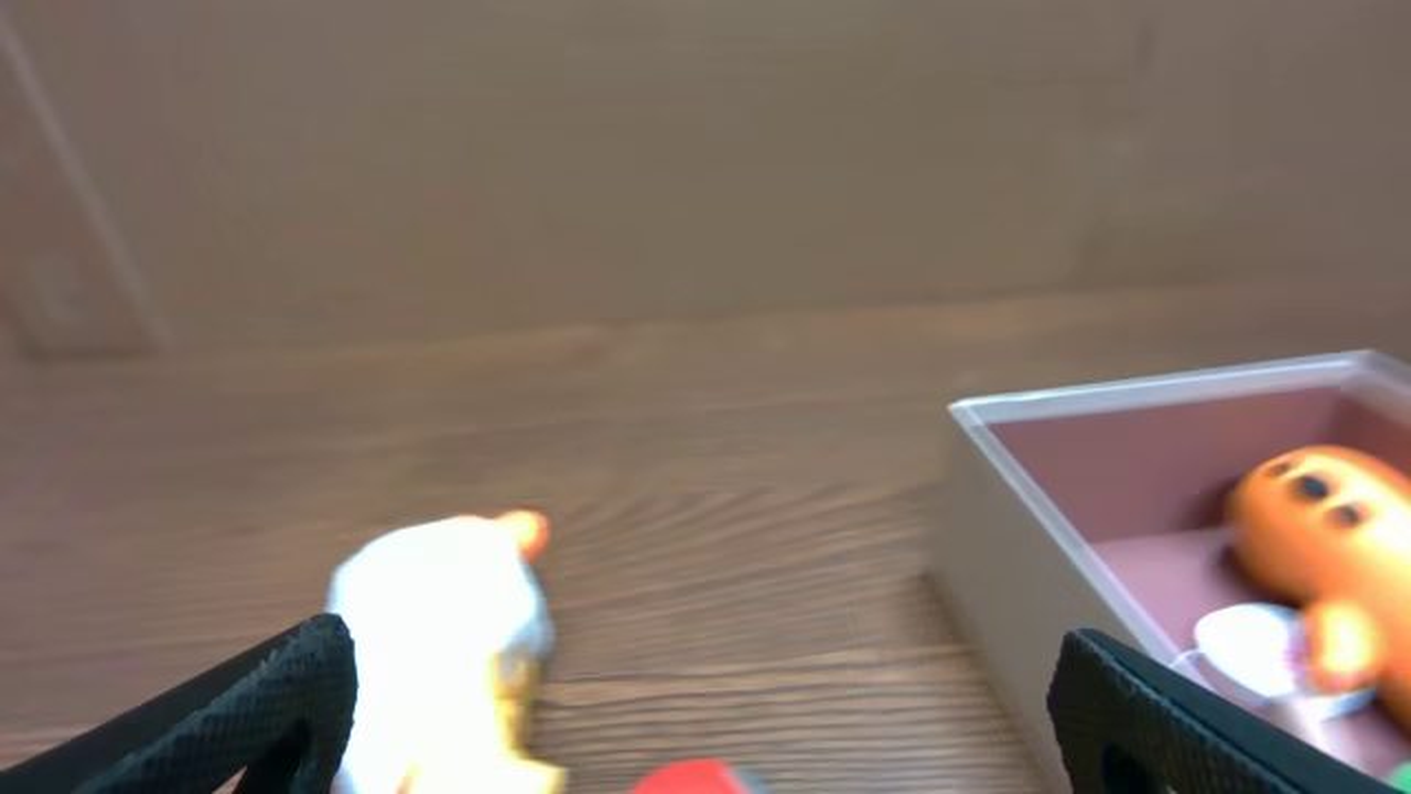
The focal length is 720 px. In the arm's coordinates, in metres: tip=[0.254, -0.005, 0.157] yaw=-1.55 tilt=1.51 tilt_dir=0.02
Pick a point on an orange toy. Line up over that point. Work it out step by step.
Orange toy: at (1319, 506)
Spot straight below the gripper: below the picture
Gap right in the picture ≈ 0.237 m
Gap up in the picture ≈ 0.156 m
Picture right, in the arm's axes = (cos(yaw), sin(yaw)) = (cos(-1.55), sin(-1.55)) = (0.021, -1.000)
Picture up, in the arm's axes = (-sin(yaw), cos(yaw)) = (1.000, 0.021)
Move = gap right × picture right + gap up × picture up = 0.237 × (0.021, -1.000) + 0.156 × (1.000, 0.021) = (0.161, -0.234) m
Target = tip + move = (0.254, -0.005) + (0.161, -0.234) = (0.415, -0.239) m
Distance to move = √(0.161² + (-0.234)²) = 0.284 m
Already lined up (within 0.02 m)? 0.284 ≥ 0.02, so no
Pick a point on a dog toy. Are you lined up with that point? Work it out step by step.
Dog toy: at (433, 594)
Spot straight below the gripper: below the picture
Gap right in the picture ≈ -0.101 m
Gap up in the picture ≈ 0.118 m
Picture right, in the arm's axes = (cos(yaw), sin(yaw)) = (cos(-1.55), sin(-1.55)) = (0.021, -1.000)
Picture up, in the arm's axes = (-sin(yaw), cos(yaw)) = (1.000, 0.021)
Move = gap right × picture right + gap up × picture up = -0.101 × (0.021, -1.000) + 0.118 × (1.000, 0.021) = (0.116, 0.103) m
Target = tip + move = (0.254, -0.005) + (0.116, 0.103) = (0.370, 0.098) m
Distance to move = √(0.116² + 0.103²) = 0.155 m
Lined up (within 0.02 m)? 0.155 ≥ 0.02, so no
